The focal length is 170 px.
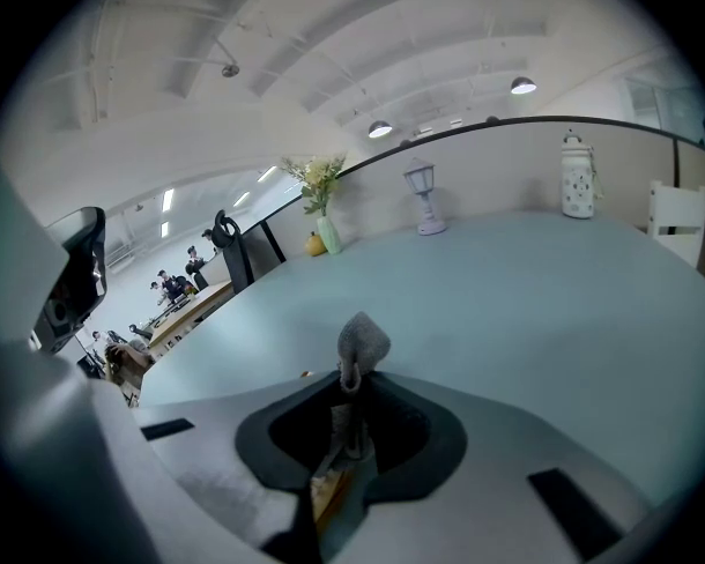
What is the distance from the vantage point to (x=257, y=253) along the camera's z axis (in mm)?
988

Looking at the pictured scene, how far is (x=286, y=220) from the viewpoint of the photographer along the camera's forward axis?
76.1 centimetres

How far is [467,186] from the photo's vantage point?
0.394m

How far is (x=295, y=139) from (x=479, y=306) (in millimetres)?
4195

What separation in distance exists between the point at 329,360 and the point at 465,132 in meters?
0.595

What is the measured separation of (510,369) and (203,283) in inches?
128.20

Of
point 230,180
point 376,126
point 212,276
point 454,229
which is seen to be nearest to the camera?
point 454,229

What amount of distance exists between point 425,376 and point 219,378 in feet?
0.942

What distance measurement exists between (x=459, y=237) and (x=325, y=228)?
1.243 ft

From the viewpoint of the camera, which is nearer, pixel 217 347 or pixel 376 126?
pixel 217 347

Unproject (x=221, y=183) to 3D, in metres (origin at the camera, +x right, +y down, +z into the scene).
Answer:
(-3.267, -2.437, 3.418)

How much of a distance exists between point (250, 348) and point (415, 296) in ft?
0.895

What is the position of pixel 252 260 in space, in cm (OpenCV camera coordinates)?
(-65.1, -13.9, 104.9)

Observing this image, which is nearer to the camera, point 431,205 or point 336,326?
point 336,326

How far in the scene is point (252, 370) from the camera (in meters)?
0.207

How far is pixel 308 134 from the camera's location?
3.100 meters

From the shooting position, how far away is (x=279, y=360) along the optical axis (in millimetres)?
210

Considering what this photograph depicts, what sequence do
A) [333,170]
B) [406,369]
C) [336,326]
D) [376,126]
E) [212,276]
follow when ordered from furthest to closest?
1. [376,126]
2. [212,276]
3. [333,170]
4. [336,326]
5. [406,369]

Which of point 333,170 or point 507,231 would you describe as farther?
point 333,170

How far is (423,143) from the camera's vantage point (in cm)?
38.6

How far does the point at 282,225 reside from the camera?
79.0cm

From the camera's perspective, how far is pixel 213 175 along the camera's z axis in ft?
6.372

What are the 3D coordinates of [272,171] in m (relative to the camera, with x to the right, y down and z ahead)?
(-2.273, -3.088, 4.190)
